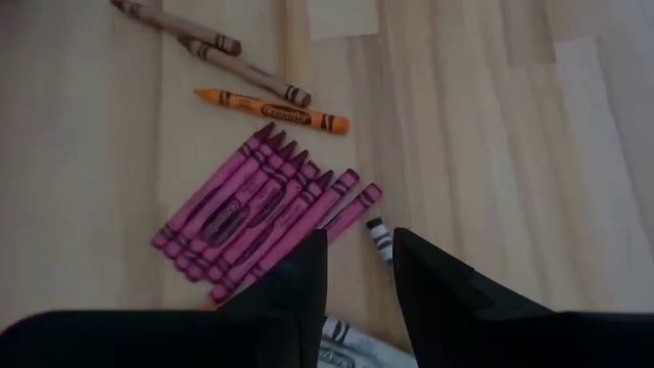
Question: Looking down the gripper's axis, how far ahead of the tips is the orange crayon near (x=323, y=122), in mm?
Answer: 89 mm

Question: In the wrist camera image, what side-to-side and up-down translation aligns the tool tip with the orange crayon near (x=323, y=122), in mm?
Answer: Left: 14 mm, up: 24 mm

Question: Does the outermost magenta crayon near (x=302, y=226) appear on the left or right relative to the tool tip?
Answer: Left

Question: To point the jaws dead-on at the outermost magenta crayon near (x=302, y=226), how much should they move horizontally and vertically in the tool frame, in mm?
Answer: Left: 24 mm, down: 25 mm

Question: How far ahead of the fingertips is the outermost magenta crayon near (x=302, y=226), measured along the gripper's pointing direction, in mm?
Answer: 60 mm

